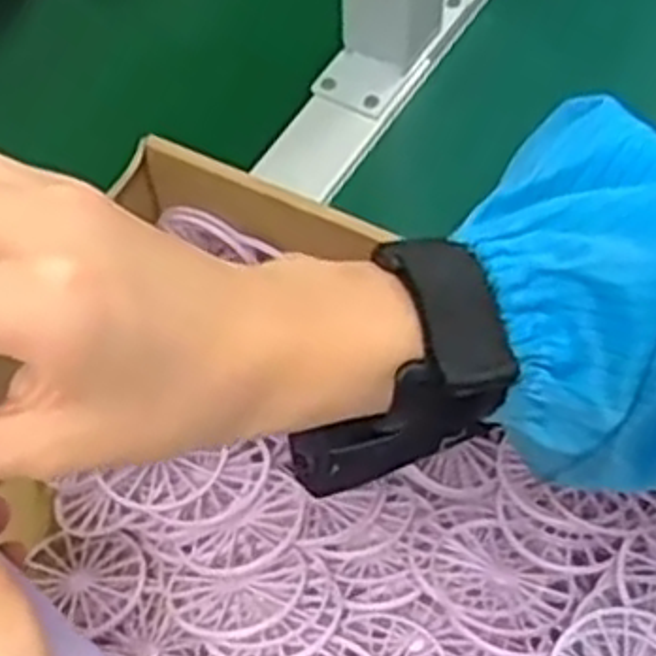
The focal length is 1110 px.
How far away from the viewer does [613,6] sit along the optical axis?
0.656 meters

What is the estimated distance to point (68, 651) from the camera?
0.324 meters

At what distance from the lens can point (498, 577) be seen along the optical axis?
1.279ft

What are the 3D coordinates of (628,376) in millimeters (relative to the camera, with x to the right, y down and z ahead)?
(85, 14, 318)

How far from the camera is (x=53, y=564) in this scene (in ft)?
1.370

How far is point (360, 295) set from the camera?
0.322m

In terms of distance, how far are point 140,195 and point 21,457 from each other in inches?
8.21

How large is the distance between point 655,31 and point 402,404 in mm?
407

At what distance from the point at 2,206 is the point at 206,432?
0.077 meters

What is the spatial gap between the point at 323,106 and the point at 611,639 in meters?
0.310

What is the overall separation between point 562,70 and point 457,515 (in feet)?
1.022

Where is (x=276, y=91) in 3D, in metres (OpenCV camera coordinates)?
(-0.039, -0.175, 0.849)

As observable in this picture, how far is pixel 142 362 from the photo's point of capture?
0.272 m

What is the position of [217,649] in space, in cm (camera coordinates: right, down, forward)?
(-3.8, 11.1, 37.4)

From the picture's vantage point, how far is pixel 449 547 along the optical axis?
400mm

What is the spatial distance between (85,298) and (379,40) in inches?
13.64

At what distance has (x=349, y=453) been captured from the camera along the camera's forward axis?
0.352 metres

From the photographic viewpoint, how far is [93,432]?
277 mm
